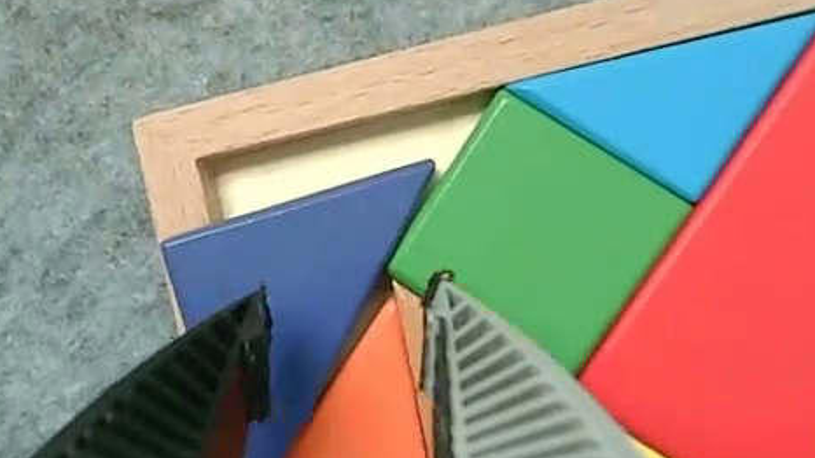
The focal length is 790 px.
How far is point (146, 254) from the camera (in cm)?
14.9
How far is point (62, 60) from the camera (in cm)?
15.0
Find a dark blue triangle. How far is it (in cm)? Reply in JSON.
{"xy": [319, 250], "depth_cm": 13.2}
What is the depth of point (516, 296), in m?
0.128
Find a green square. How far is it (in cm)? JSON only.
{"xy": [541, 221], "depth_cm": 12.7}
